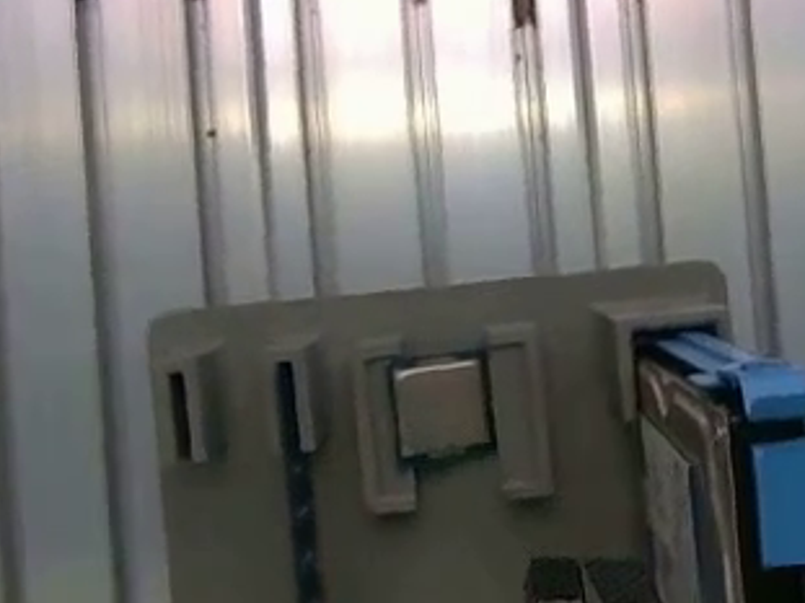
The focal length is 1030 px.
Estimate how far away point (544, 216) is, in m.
0.379
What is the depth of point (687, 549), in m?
0.272
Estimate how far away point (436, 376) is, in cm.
35.6
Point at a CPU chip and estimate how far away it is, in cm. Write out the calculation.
Pixel: (449, 407)
Opposite edges: (435, 358), (447, 456)
Apparent size = √((447 − 435)² + (456 − 358)²) = 99 px
Physical size ≈ 3.4 cm
Depth = focal length × physical size / apparent size = 1030 × 3.4 / 99 = 35.4 cm
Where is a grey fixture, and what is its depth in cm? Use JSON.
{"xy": [433, 593], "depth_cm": 36.2}
